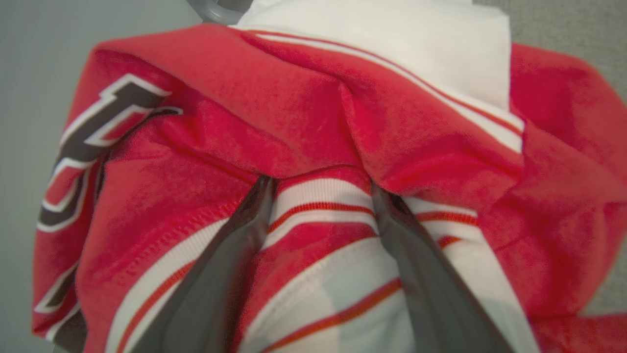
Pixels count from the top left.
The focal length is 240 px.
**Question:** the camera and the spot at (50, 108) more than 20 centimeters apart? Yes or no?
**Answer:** Yes

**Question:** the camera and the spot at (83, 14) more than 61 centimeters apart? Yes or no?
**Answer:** No

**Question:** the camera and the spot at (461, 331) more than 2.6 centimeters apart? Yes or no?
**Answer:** Yes

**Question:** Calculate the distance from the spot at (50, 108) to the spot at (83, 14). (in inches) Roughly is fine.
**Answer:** Estimated: 6 inches.

